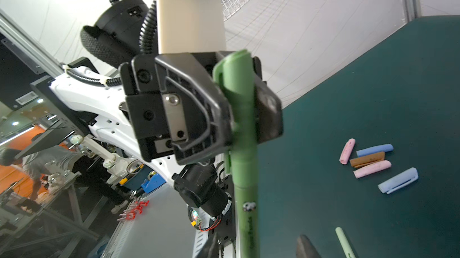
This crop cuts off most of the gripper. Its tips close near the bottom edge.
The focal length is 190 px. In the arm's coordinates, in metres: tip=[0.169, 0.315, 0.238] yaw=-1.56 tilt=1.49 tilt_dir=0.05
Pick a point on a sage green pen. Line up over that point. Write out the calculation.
Sage green pen: at (233, 74)
Spot straight below the gripper: below the picture
Error right in the picture ≈ 0.027 m
Error up in the picture ≈ 0.026 m
Picture right, in the arm's axes = (cos(yaw), sin(yaw)) = (cos(-1.56), sin(-1.56)) = (0.011, -1.000)
Picture up, in the arm's axes = (-sin(yaw), cos(yaw)) = (1.000, 0.011)
Move = error right × picture right + error up × picture up = 0.027 × (0.011, -1.000) + 0.026 × (1.000, 0.011) = (0.026, -0.027) m
New position = tip + move = (0.169, 0.315) + (0.026, -0.027) = (0.195, 0.288) m
Distance to move = √(0.026² + (-0.027)²) = 0.037 m
Already lined up (within 0.02 m)? 0.037 ≥ 0.02, so no
